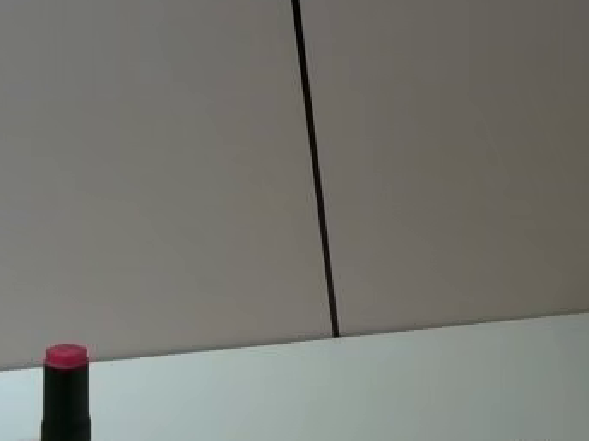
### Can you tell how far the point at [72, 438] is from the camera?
Its depth is about 234 millimetres.

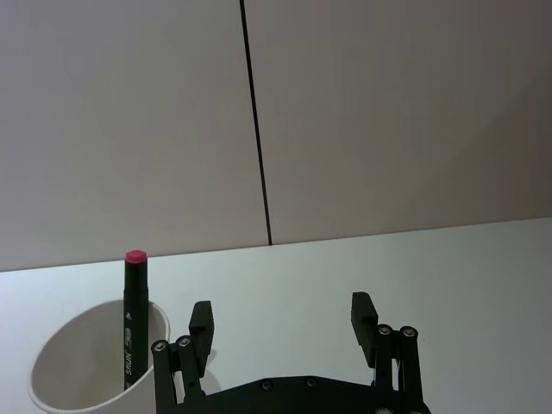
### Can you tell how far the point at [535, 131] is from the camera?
Its depth is about 401 millimetres.

